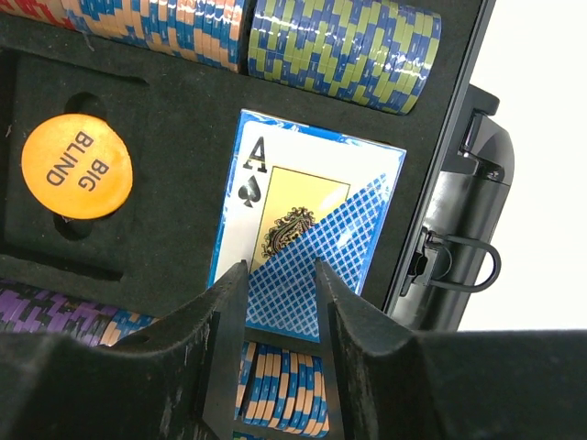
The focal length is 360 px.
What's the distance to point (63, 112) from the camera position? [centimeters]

16.6 cm

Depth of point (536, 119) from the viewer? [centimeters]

19.7 cm

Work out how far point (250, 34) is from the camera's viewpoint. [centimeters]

13.0 cm

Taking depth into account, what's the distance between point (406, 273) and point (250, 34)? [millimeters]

119 mm

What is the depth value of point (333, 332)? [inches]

3.5 in

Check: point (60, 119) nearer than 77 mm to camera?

nope

